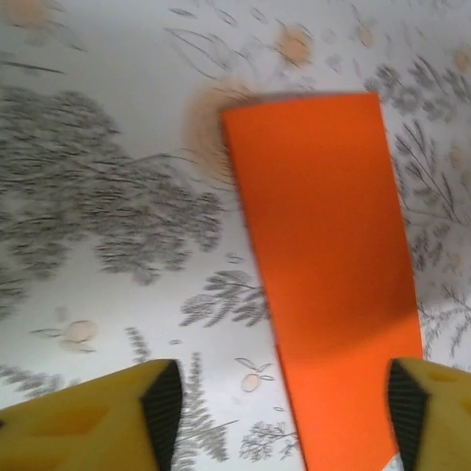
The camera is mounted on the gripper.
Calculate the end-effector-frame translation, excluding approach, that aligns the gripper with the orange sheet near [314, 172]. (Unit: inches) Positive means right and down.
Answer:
[0.6, -0.8]
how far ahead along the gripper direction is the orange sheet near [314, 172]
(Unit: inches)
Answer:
4.2
